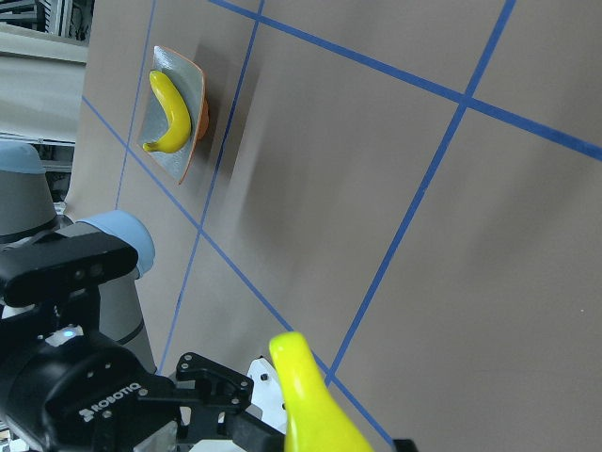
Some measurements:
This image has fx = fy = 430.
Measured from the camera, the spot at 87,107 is 132 cm away.
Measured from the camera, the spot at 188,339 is 91 cm away.
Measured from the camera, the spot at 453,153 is 46 cm away.
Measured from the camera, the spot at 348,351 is 58 cm away.
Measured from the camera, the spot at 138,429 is 26 cm away.
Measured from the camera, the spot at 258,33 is 70 cm away.
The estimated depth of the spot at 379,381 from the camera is 55 cm.
